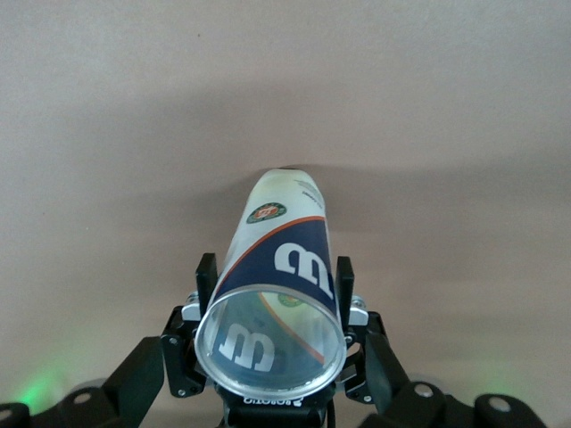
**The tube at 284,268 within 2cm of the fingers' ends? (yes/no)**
no

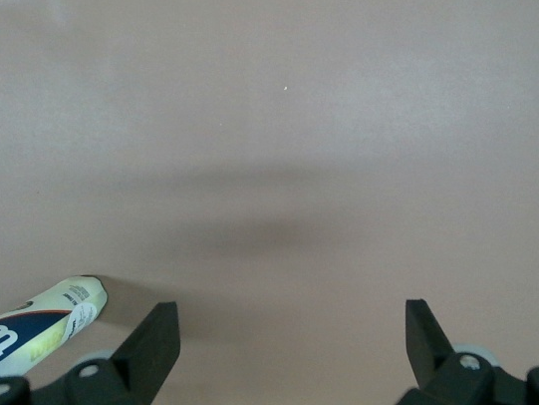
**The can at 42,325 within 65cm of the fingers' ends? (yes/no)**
yes

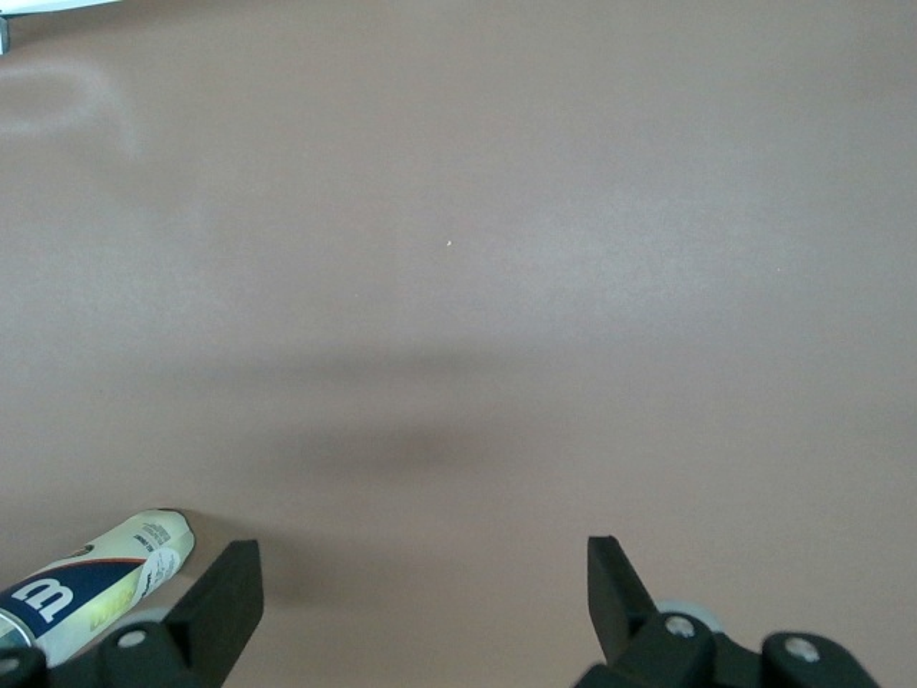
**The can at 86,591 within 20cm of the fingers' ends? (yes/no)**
no

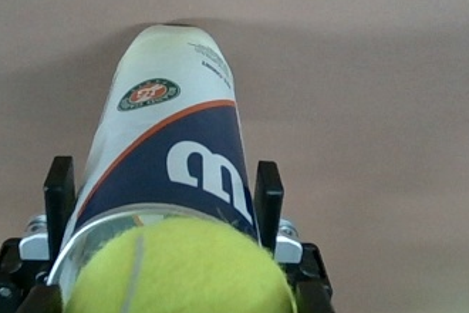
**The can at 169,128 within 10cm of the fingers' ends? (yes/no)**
yes

